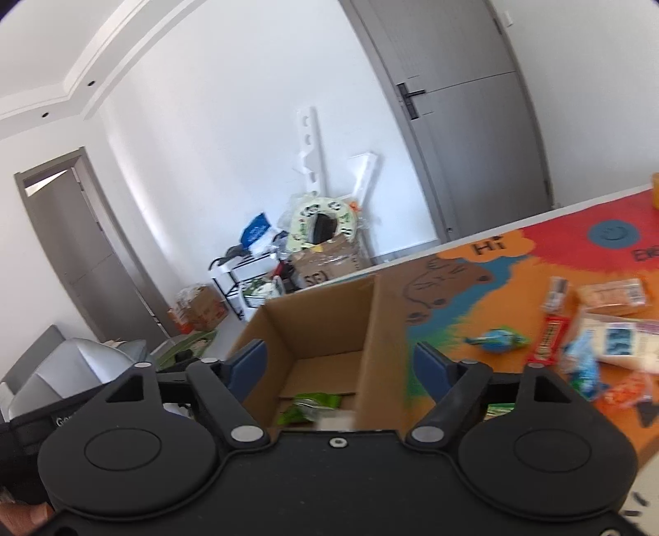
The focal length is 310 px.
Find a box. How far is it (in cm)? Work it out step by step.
Position in the image: (337, 257)
Edge pixels: (299, 273), (361, 247)
Span in the image = sqrt((361 - 299)^2 + (273 - 247)^2) = 67 px
Actual span ≈ 40.8 cm
Distance from the camera = focal length * actual span / span in the image = 310 * 40.8 / 67 = 188.8 cm
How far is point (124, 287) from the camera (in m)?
2.257
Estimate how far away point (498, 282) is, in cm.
37.0
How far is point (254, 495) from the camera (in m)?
0.040
